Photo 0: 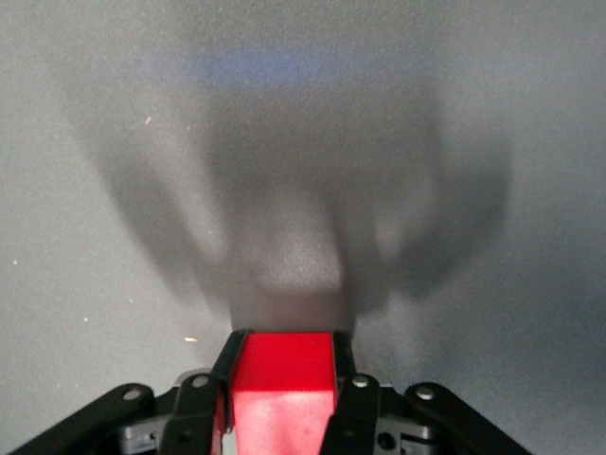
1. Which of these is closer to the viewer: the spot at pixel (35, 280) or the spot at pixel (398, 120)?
the spot at pixel (398, 120)
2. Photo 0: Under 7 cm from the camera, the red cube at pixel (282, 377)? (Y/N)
N
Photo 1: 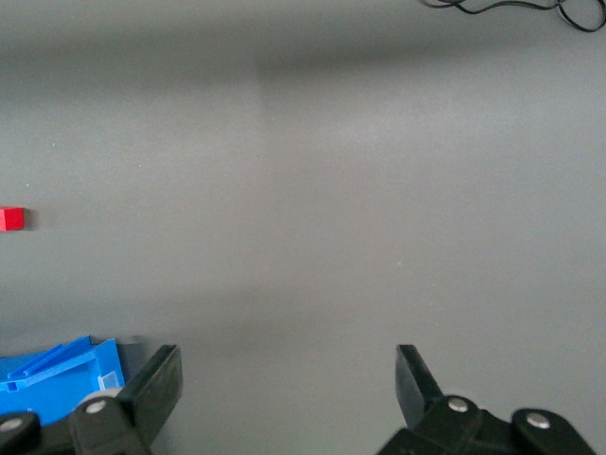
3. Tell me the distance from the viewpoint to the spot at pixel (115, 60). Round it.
58 cm
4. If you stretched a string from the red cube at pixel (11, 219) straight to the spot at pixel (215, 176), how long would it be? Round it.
34 cm
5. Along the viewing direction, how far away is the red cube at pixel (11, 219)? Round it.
60 cm
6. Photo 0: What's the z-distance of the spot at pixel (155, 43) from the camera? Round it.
11 cm
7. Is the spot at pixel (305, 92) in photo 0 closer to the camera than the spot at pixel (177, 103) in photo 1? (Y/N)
Y
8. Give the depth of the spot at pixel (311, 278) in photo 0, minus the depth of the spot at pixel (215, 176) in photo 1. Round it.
-45 cm
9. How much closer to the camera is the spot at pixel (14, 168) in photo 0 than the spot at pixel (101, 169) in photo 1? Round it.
48 cm
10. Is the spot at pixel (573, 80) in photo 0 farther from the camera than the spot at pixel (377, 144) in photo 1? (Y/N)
N
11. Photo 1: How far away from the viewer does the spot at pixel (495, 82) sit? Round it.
55 cm
